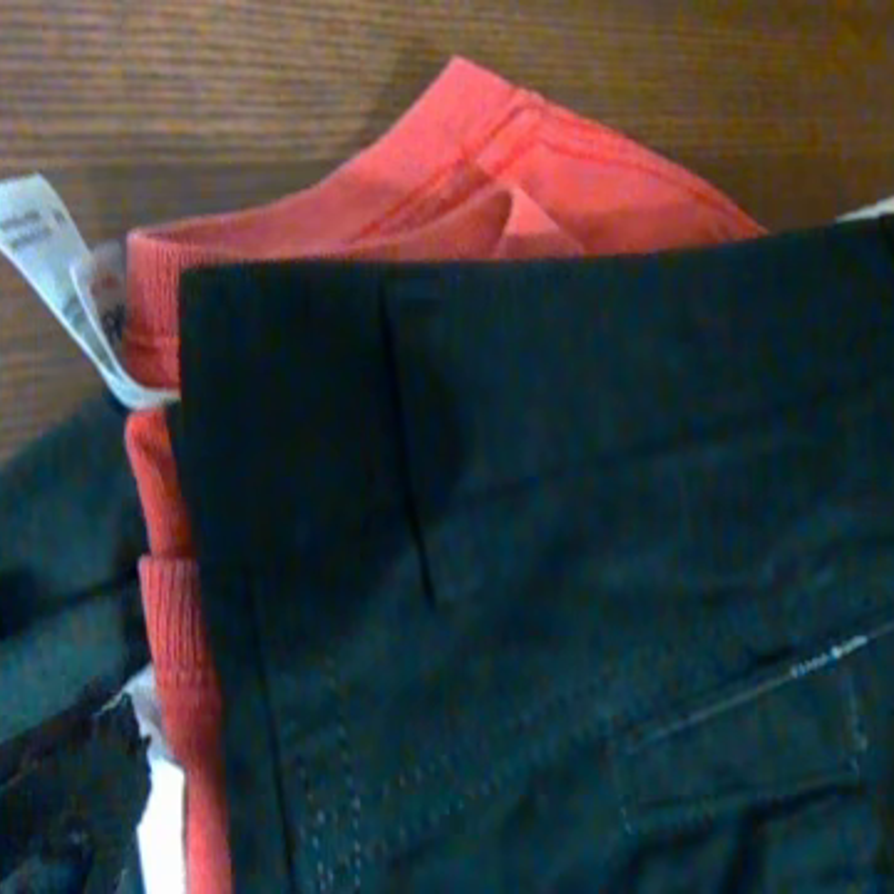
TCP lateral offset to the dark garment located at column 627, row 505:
0.023 meters to the right
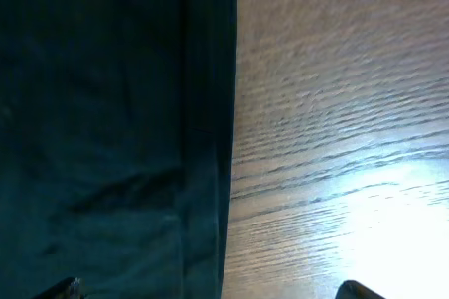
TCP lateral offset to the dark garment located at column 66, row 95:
0.058 meters to the left
